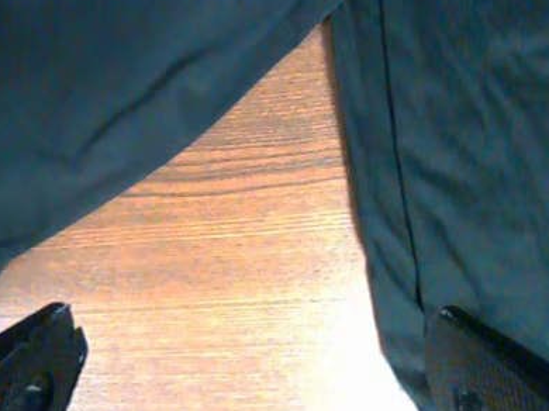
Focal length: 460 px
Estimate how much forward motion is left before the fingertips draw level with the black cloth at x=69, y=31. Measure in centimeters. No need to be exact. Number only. 22
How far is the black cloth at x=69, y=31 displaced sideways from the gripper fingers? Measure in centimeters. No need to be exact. left by 11
